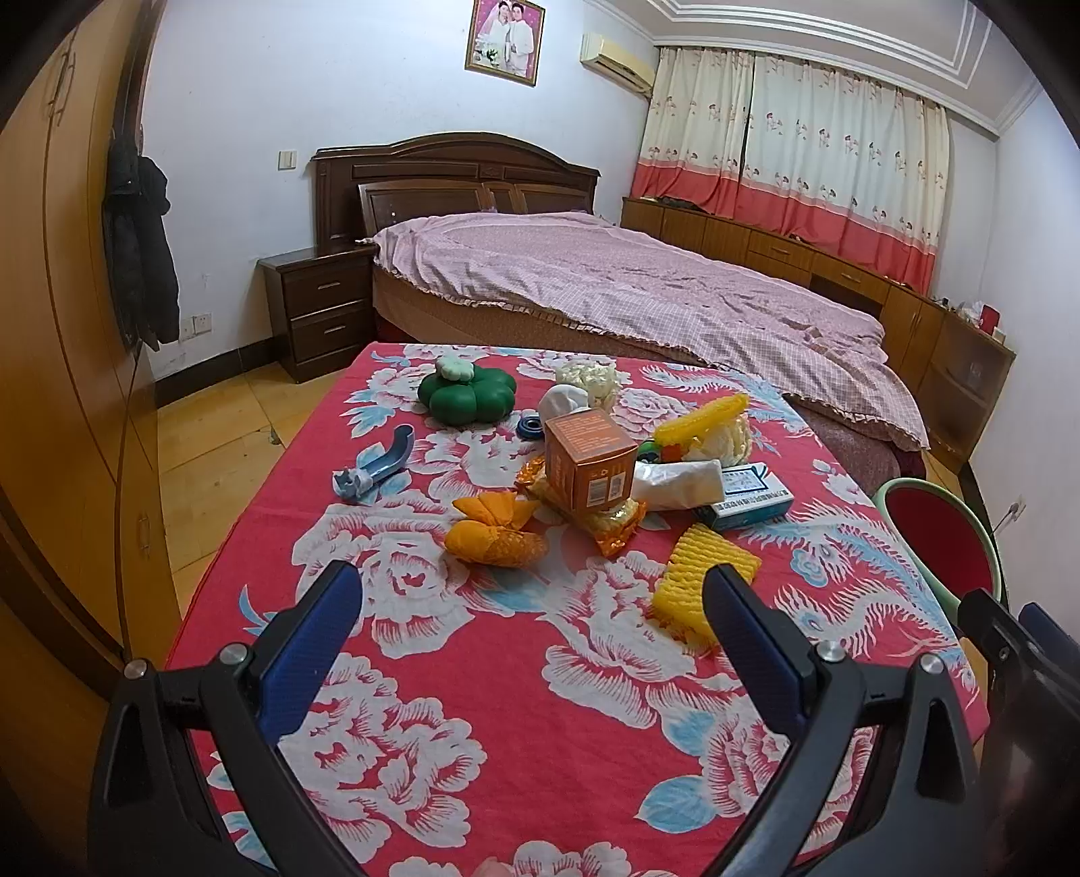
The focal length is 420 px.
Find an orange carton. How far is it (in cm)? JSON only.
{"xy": [590, 455], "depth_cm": 24.2}
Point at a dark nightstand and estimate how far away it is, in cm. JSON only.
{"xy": [320, 297], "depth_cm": 142.6}
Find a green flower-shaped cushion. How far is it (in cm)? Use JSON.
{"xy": [481, 400], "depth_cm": 37.2}
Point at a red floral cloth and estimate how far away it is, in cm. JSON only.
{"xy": [519, 717], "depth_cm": 17.2}
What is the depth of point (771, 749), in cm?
14.8
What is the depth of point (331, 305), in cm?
147.6
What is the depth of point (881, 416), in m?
0.612
